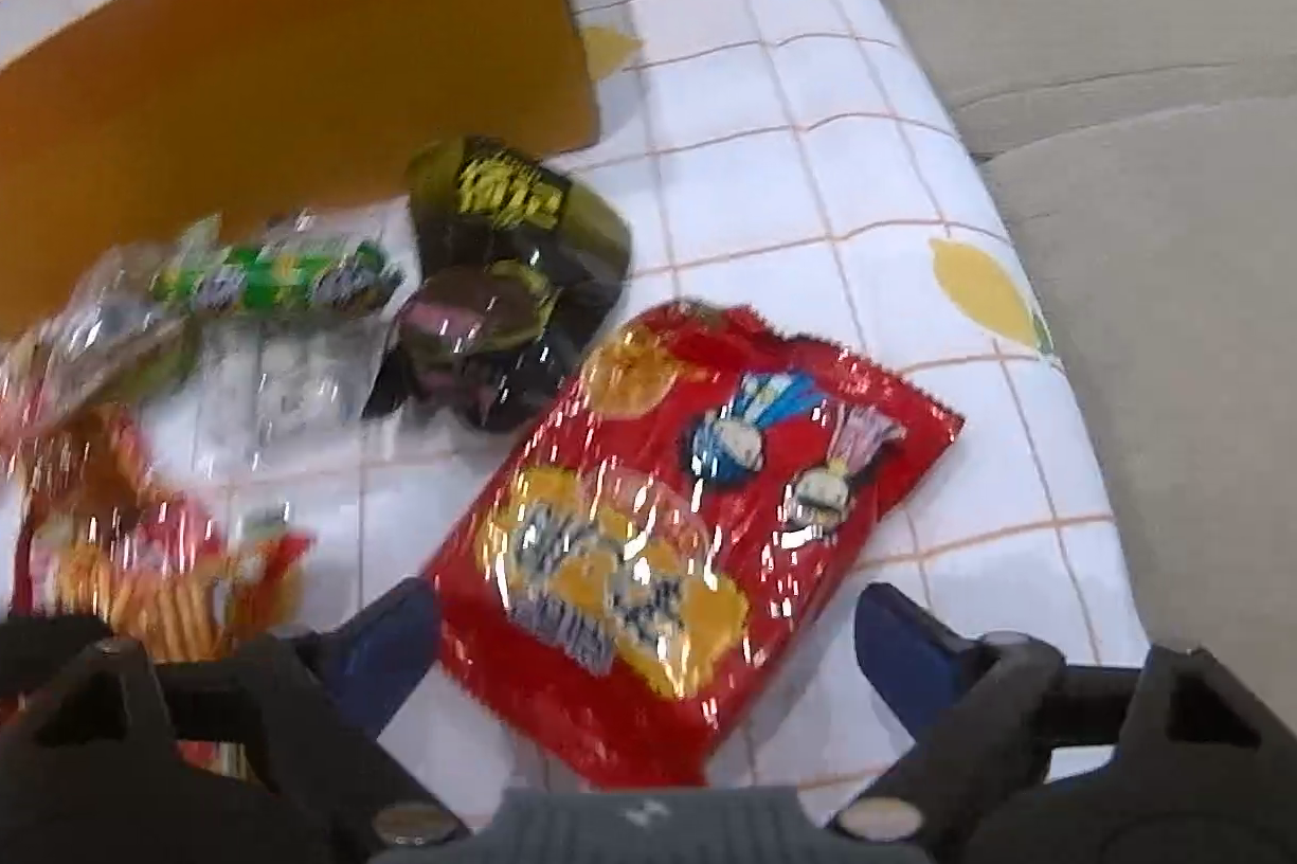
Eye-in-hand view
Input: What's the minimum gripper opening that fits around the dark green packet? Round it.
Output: 0.05 m
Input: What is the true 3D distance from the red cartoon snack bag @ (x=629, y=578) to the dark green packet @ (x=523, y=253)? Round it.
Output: 0.10 m
